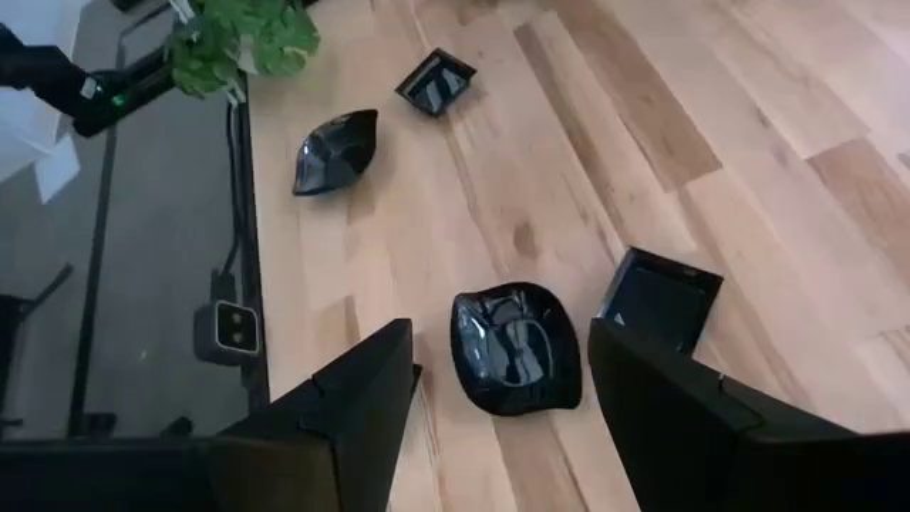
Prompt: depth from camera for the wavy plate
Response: I'd estimate 12.2 in.

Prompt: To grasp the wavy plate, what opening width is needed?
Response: That'd be about 3.3 in.

